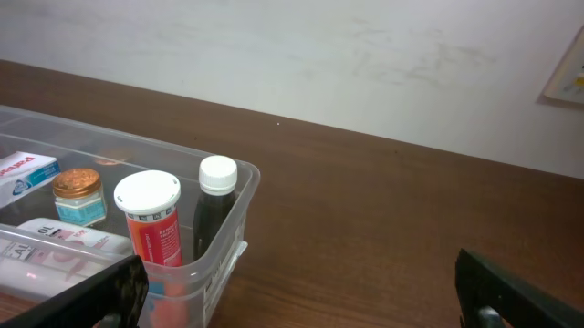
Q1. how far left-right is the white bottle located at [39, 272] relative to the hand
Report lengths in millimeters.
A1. 175 millimeters left

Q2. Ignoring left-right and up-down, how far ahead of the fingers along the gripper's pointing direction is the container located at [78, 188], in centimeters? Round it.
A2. 17 centimeters

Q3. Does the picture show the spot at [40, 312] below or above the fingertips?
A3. below

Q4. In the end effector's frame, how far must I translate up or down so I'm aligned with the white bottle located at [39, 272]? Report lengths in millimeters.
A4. 84 millimeters down

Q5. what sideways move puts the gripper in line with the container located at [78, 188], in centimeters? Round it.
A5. 20 centimeters left

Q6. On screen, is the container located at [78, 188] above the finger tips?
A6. yes

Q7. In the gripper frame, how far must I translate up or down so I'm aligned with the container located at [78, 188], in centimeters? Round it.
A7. 7 centimeters down

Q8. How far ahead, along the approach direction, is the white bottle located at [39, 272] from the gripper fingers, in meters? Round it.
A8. 0.08 meters

